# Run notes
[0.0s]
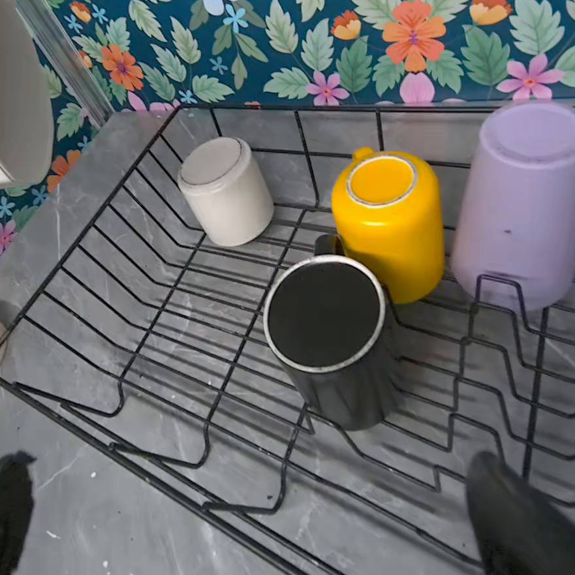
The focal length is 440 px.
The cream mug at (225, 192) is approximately 8.0 centimetres in width.
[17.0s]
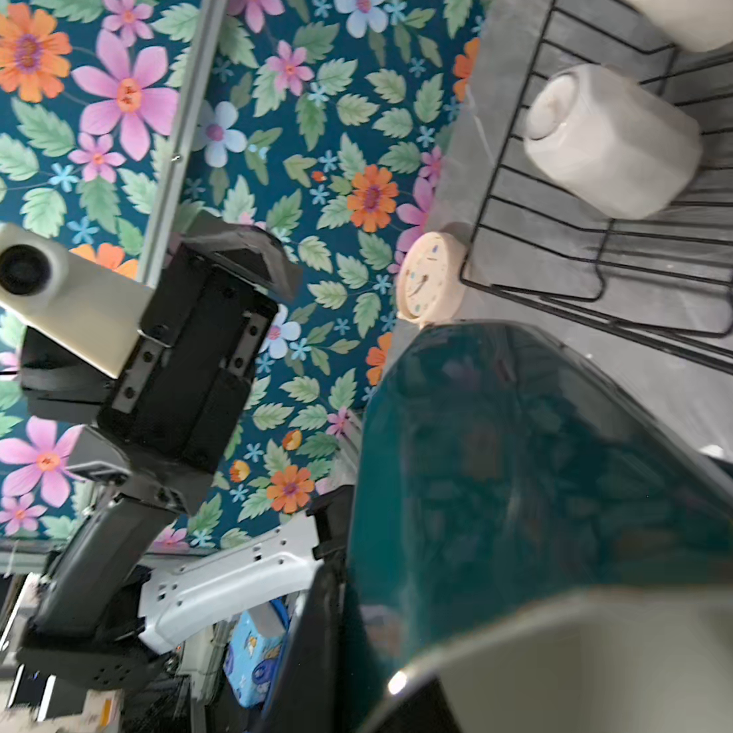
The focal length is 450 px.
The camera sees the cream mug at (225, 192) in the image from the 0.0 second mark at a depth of 42.9 centimetres.
